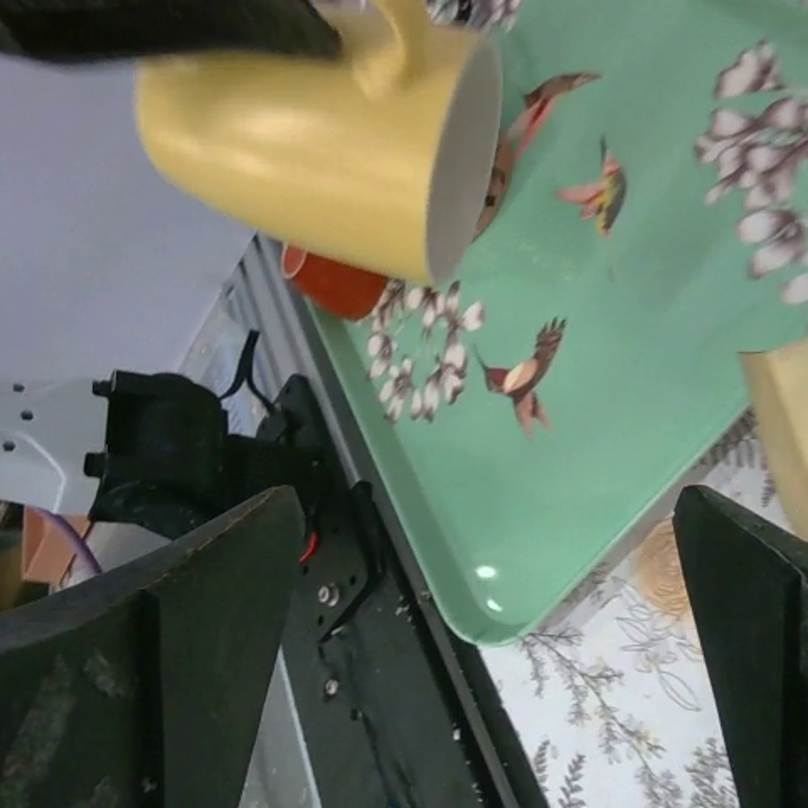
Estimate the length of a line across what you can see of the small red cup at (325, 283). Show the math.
Actual size ≈ 6.5 cm
Edge pixels: (282, 269), (376, 301)
Size in the image = √((376 − 282)² + (301 − 269)²) = 99 px
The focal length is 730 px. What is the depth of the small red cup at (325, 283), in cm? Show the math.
Depth = focal length × actual size / size in the image = 730 × 6.5 / 99 = 47.9 cm
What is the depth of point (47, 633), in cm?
7.5
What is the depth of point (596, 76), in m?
0.39
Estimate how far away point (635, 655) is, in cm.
30.1
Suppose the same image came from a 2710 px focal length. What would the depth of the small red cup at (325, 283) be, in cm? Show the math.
Depth = focal length × actual size / size in the image = 2710 × 6.5 / 99 = 177.9 cm
